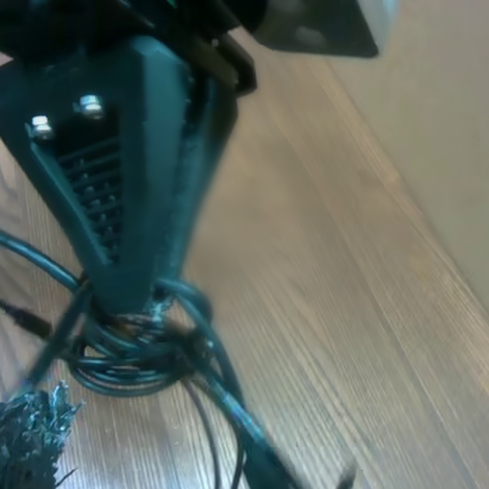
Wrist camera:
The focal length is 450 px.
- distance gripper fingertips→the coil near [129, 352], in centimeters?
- around 7.2 cm
